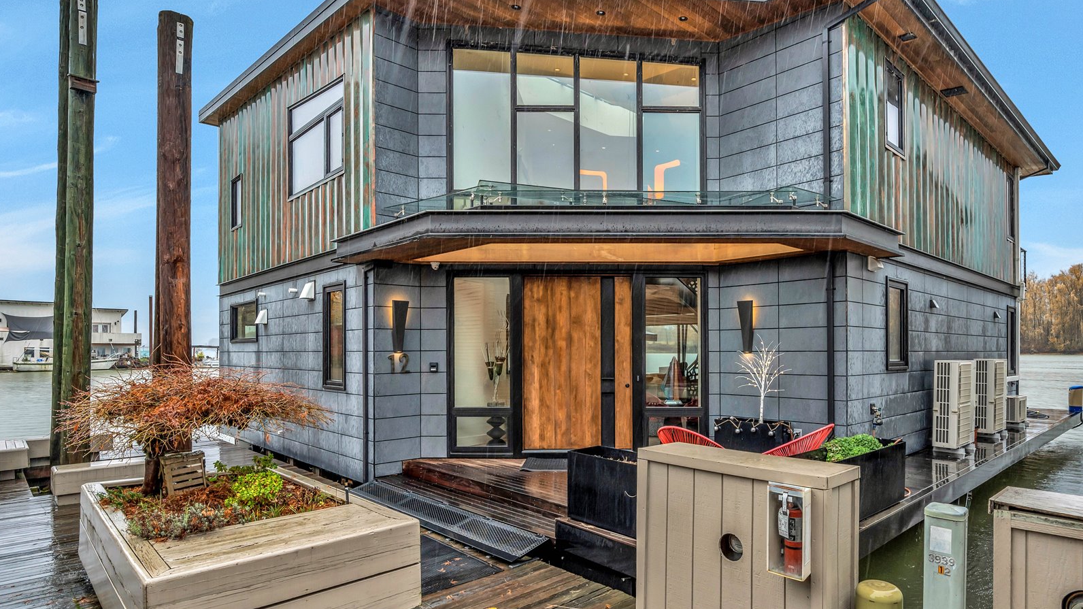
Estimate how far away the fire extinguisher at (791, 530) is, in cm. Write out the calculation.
Opposite edges: (790, 493), (790, 575)
Real size ~ 33.0 cm
Apparent size = 575 - 493 = 82 px
Focal length ~ 620 px
Depth = focal length * real size / apparent size = 620 * 33.0 / 82 = 249.5 cm
